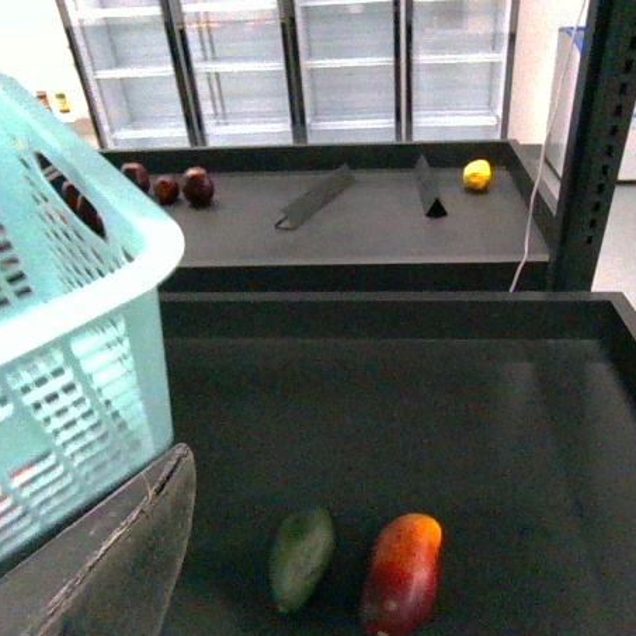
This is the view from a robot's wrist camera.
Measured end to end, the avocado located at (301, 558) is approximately 0.095 m.
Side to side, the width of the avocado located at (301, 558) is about 0.053 m.
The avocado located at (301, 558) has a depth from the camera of 0.492 m.
